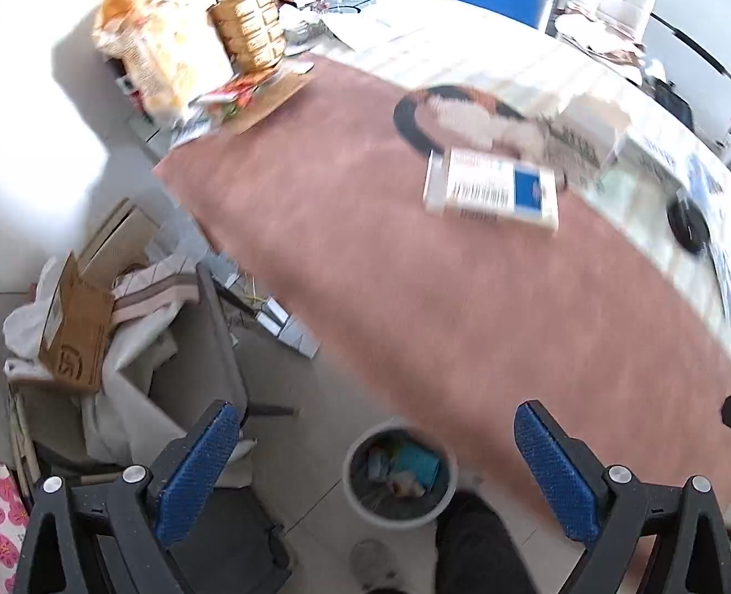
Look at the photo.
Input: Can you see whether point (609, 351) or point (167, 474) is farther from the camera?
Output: Point (609, 351).
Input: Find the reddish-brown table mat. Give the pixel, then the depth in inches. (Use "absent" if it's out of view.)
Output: (372, 272), 12 inches
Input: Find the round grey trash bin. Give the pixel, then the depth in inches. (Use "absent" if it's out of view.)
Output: (400, 481), 29 inches
